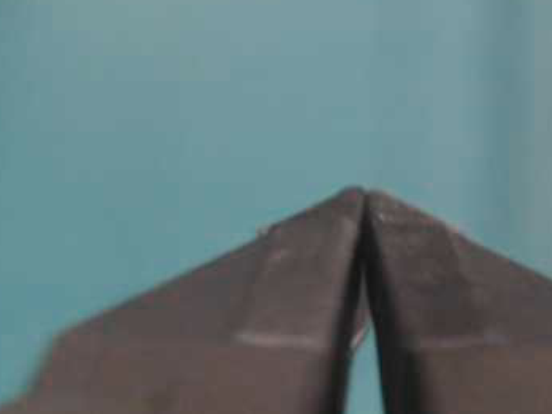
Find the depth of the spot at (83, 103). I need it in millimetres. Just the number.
389
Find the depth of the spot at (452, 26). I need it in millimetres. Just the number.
396
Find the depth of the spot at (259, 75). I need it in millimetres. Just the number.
392
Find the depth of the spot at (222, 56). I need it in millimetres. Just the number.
394
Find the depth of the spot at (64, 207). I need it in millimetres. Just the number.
376
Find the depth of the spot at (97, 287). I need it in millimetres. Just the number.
366
